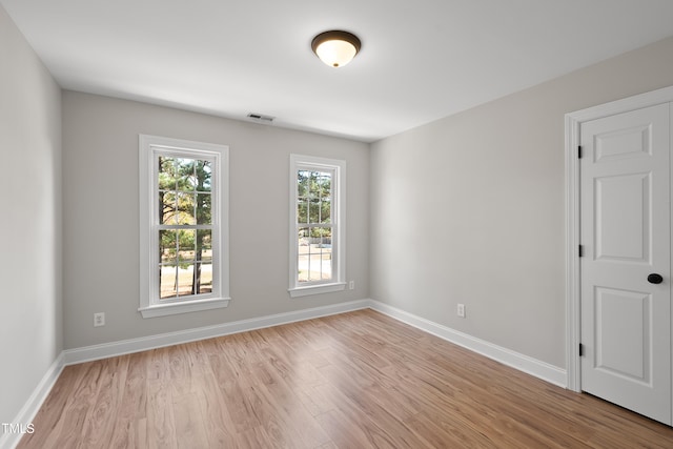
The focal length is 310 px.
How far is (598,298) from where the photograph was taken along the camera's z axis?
8.06 ft

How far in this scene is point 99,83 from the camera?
2.84 m

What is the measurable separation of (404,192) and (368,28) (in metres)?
2.53

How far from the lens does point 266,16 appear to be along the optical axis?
1.93m

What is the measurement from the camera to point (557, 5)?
1.82 m

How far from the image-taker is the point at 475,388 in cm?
258

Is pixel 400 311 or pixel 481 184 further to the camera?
pixel 400 311

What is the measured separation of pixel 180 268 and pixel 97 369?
3.86 ft

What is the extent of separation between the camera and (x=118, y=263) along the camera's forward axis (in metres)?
3.19

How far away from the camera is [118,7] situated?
185 cm

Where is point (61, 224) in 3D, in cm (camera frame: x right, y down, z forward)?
(-259, 0, 292)

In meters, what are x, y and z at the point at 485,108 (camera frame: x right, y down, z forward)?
(1.57, -1.22, 3.28)

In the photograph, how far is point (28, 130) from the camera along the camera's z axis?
7.19 ft

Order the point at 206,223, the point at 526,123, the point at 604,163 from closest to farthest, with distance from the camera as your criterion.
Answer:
the point at 604,163
the point at 526,123
the point at 206,223

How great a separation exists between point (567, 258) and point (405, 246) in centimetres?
195

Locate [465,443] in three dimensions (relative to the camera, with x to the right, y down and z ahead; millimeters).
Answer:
(804, 1365, 1938)

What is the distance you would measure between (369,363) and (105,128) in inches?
138

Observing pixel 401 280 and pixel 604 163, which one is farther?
pixel 401 280

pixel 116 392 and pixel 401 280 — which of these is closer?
pixel 116 392

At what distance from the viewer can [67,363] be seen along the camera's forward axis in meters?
2.96

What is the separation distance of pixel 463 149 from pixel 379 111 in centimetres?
105

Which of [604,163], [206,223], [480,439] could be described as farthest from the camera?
[206,223]

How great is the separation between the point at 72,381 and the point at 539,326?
413 centimetres
